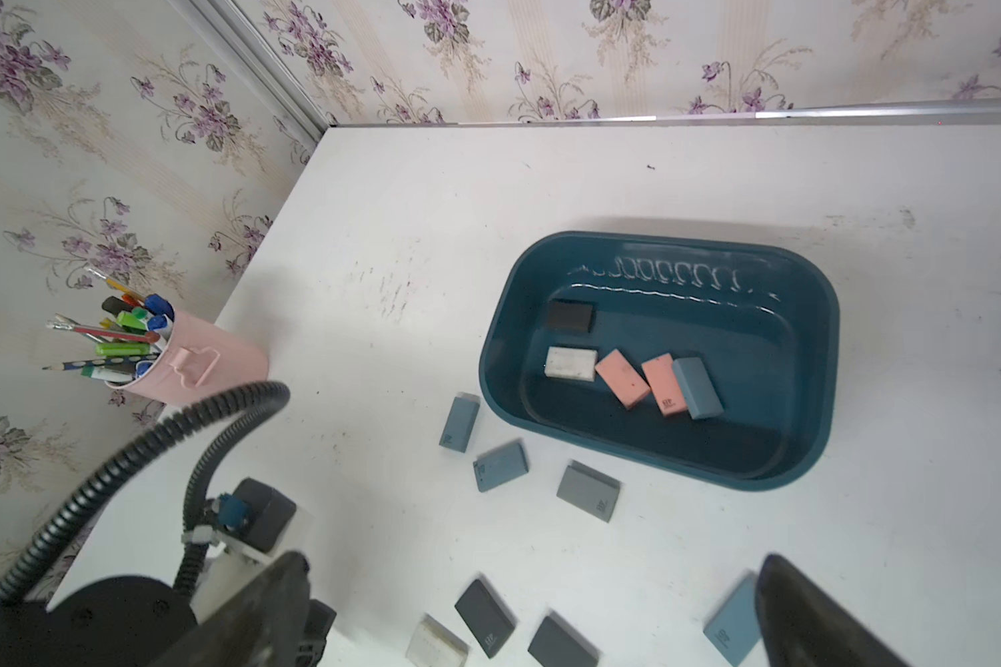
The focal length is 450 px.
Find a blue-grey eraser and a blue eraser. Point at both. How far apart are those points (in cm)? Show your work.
Blue-grey eraser: pixel (689, 370), depth ≈ 35.2 cm
Blue eraser: pixel (502, 464), depth ≈ 38.4 cm
Gap in the image plane ≈ 16.7 cm
Depth gap = 38.4 - 35.2 = 3.2 cm
Straight-line distance = √(gap in the image plane² + depth gap²) = √(16.7² + 3.2²) = 17.0 cm
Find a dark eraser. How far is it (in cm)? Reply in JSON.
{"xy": [480, 612], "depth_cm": 34.2}
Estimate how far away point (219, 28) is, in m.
0.602
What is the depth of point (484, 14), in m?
0.502
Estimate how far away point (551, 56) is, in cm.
51.6
